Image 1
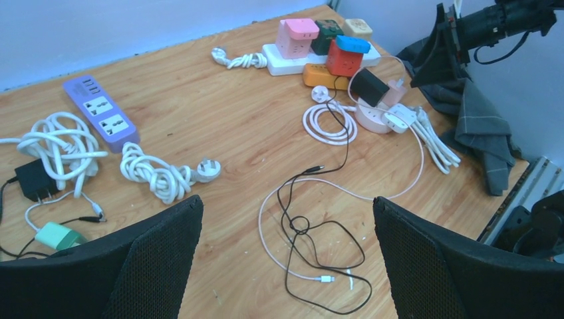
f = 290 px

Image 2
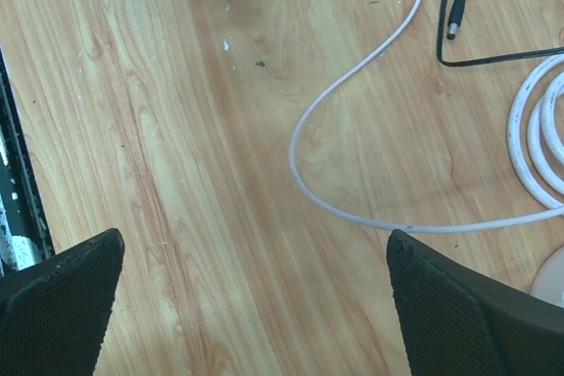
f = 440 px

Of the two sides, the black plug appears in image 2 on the right.
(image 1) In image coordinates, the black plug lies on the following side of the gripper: left.
